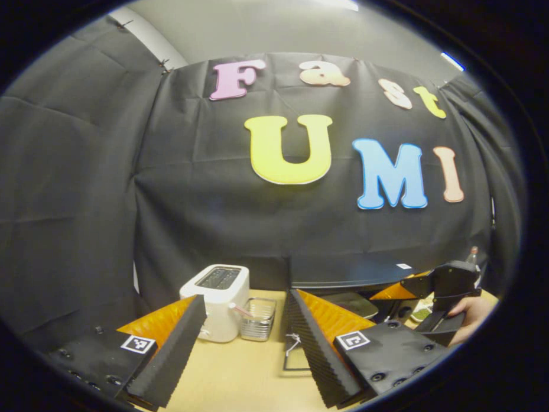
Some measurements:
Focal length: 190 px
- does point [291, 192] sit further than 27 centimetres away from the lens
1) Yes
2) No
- 1) Yes
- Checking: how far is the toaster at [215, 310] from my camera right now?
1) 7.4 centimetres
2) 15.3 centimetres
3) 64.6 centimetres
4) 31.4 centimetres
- 4) 31.4 centimetres
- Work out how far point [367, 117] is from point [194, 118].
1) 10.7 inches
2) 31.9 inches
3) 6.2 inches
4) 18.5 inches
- 2) 31.9 inches
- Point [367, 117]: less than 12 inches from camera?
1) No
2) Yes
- 1) No
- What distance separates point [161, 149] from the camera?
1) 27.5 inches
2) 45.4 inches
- 1) 27.5 inches
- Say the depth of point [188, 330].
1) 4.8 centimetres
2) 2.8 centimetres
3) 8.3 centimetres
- 3) 8.3 centimetres
